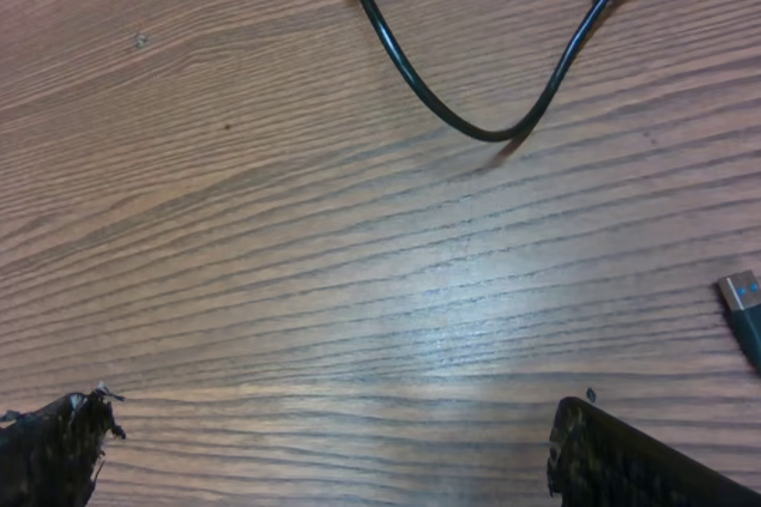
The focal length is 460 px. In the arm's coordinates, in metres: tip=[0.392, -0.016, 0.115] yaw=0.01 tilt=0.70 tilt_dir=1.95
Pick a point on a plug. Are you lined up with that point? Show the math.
Plug: at (744, 295)
Going straight down, the gripper lands at: (411, 382)
Offset right in the picture: about 0.127 m
Offset up in the picture: about 0.035 m
Picture right, in the arm's axes = (cos(yaw), sin(yaw)) = (cos(0.01), sin(0.01)) = (1.000, 0.010)
Picture up, in the arm's axes = (-sin(yaw), cos(yaw)) = (-0.010, 1.000)
Move = offset right * picture right + offset up * picture up = 0.127 * (1.000, 0.010) + 0.035 * (-0.010, 1.000) = (0.127, 0.036) m
Target = tip + move = (0.392, -0.016) + (0.127, 0.036) = (0.519, 0.020) m
Length of the move = sqrt(0.127^2 + 0.036^2) = 0.132 m
Lined up (within 0.02 m)? 0.132 >= 0.02, so no
